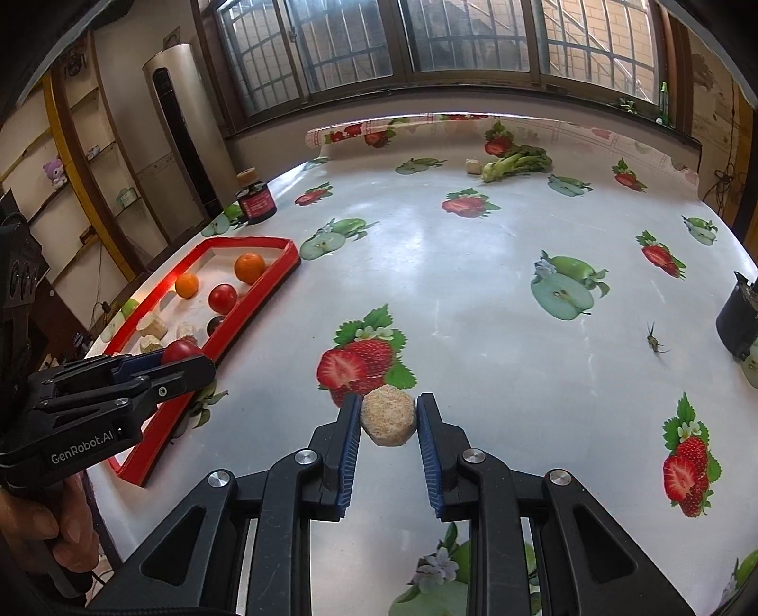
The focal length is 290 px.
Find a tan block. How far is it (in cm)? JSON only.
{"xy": [389, 416], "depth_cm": 10.7}
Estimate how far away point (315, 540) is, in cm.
13.2
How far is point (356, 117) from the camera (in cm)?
121.6
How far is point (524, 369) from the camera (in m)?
0.183
